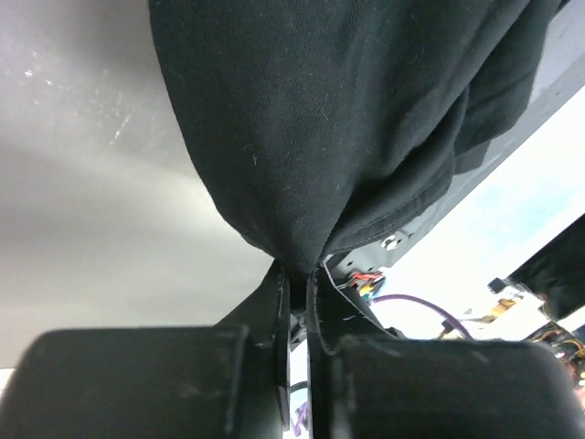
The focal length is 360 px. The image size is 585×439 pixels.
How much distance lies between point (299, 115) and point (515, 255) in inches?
25.32

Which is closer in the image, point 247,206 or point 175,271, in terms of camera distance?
point 247,206

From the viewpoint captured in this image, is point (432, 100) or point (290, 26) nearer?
point (290, 26)

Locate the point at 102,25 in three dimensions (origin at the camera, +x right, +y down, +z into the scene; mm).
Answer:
(-69, -69, 126)

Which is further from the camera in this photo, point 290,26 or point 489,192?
point 489,192

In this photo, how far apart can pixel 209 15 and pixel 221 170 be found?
0.158ft

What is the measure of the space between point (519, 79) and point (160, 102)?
8.83 inches

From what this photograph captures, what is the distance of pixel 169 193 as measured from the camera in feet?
0.624

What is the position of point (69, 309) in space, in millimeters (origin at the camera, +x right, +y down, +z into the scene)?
(-137, 54, 212)

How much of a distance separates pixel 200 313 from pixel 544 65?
0.333 m

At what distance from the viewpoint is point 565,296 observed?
3.045 feet

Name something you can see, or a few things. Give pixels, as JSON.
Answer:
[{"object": "black cloth", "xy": [329, 137]}]

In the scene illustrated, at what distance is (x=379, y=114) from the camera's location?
0.580ft

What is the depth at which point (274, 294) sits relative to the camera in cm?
10.2

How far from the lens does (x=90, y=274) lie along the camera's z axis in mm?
202

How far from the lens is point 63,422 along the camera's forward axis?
2.9cm

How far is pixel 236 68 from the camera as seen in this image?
4.37 inches

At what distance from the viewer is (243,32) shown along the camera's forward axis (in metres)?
0.108
